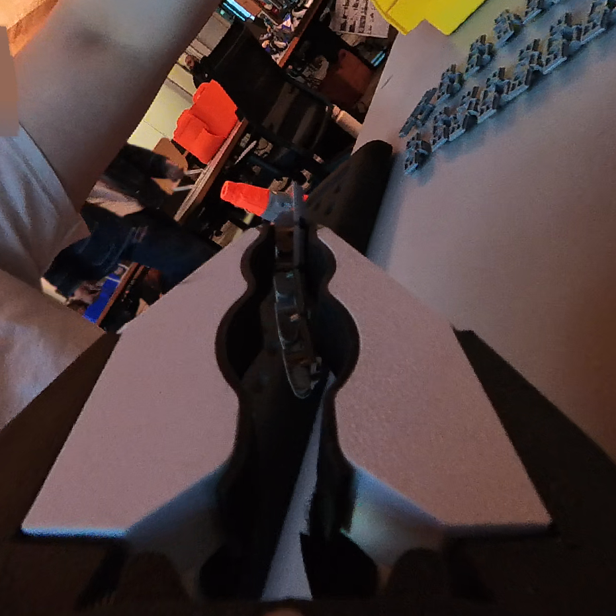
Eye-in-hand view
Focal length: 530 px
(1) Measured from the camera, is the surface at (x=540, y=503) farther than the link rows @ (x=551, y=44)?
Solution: No
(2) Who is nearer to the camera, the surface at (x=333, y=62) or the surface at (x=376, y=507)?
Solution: That's the surface at (x=376, y=507).
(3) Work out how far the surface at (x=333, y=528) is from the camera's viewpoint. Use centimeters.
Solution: Maybe 19.4 centimetres.
